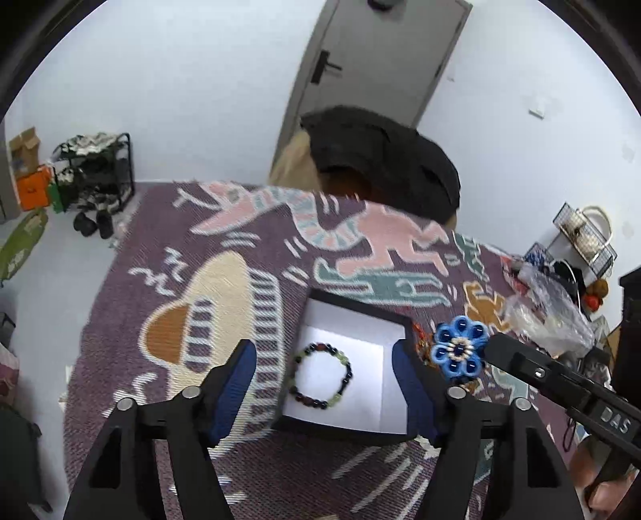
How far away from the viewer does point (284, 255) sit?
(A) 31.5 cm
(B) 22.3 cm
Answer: A
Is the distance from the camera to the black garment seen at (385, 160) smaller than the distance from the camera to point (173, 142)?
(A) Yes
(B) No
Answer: A
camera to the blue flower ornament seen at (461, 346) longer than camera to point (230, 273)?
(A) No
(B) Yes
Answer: A
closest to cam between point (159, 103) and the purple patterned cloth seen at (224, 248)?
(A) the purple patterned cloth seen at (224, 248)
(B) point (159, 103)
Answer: A
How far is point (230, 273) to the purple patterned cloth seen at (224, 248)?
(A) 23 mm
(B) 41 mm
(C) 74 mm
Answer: B
